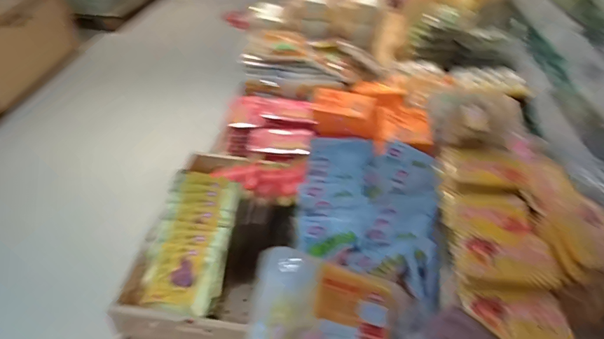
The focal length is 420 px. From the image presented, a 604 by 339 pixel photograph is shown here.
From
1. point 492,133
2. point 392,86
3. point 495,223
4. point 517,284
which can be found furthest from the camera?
point 392,86

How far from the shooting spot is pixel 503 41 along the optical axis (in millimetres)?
1681

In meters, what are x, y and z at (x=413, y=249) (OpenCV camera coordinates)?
(0.272, 0.197, 1.035)

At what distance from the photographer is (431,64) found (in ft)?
5.651

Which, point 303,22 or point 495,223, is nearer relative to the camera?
point 495,223

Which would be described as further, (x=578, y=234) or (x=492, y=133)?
(x=492, y=133)

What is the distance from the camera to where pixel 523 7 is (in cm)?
166.7

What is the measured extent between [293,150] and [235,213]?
12.58 inches

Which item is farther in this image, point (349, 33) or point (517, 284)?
point (349, 33)

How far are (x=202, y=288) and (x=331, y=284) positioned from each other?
2.118 feet

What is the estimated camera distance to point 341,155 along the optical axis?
3.979 ft

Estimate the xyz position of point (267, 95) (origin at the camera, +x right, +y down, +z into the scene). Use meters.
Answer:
(-0.130, -0.276, 1.578)

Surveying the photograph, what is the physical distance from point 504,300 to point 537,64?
1023 millimetres

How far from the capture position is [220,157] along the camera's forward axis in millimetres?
1350

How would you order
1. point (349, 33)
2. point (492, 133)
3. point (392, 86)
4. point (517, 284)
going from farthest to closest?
point (349, 33) > point (392, 86) > point (492, 133) > point (517, 284)

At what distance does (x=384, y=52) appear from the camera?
2.295 metres

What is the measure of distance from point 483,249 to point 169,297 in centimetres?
73.9

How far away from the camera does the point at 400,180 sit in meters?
1.111

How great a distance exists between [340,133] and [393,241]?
496 mm

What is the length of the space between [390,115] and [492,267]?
587 mm

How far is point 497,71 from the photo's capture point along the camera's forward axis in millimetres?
1657

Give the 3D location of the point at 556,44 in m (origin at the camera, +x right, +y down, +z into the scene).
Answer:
(0.846, -0.416, 1.407)

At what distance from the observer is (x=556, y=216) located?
99.9 cm
